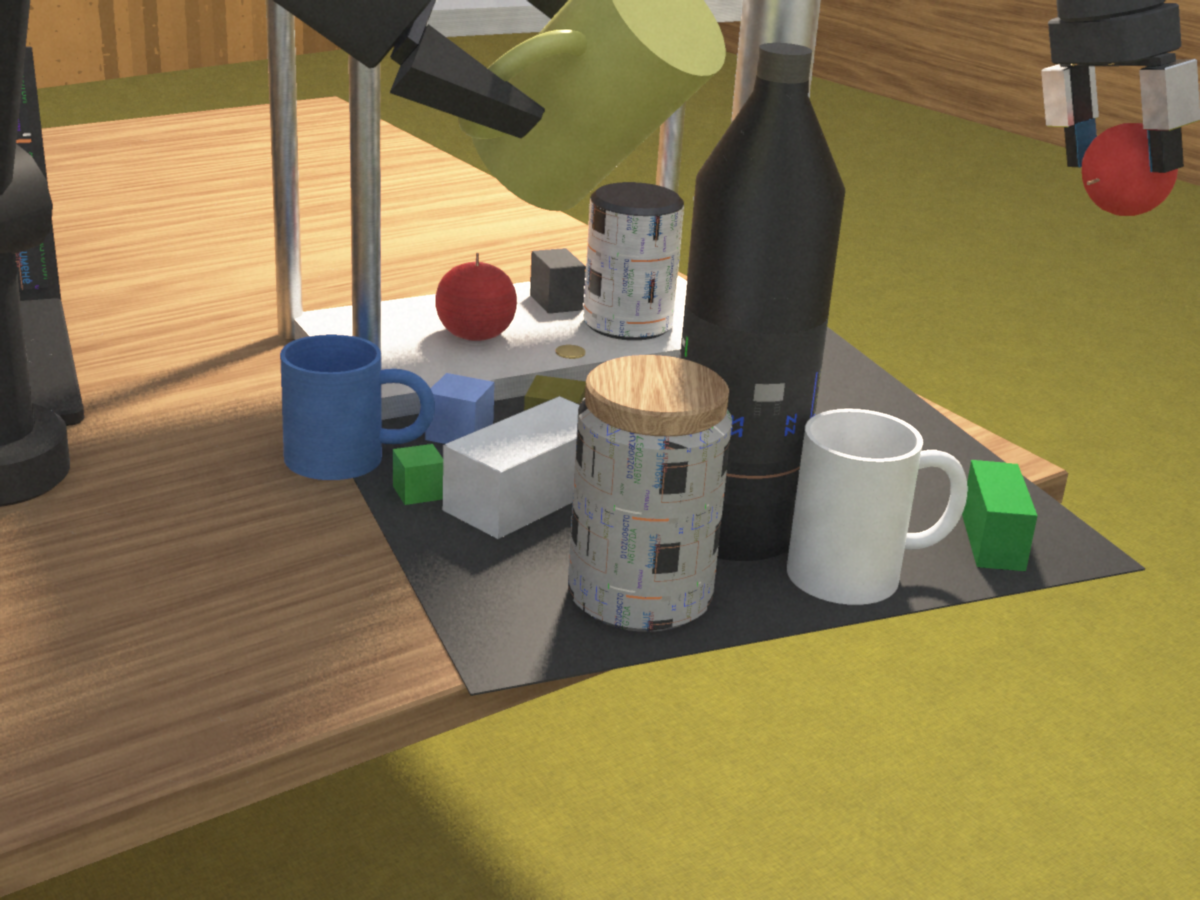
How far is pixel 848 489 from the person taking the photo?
0.911 meters

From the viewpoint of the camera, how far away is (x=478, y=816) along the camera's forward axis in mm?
1764

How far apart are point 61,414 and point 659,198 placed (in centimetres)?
47.4

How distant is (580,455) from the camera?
34.59 inches

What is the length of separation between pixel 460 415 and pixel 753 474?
237 mm

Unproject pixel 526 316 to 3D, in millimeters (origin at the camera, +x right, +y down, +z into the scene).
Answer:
(-60, -109, 1277)

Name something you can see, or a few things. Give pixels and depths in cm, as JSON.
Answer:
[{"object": "can", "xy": [632, 260], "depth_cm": 121.0}]

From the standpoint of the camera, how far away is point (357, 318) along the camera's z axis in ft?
3.545

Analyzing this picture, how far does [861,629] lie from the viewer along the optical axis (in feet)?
7.075

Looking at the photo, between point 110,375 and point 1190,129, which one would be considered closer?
point 110,375

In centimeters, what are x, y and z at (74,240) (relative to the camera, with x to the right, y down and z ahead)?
(-48.0, -19.1, 142.6)

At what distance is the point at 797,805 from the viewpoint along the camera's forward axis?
1.814m

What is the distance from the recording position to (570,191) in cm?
74.3

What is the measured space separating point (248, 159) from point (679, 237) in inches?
25.42

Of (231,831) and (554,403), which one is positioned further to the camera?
(231,831)

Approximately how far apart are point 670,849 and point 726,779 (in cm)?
14.5

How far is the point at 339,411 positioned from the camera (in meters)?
1.024

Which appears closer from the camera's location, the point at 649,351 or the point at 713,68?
the point at 713,68
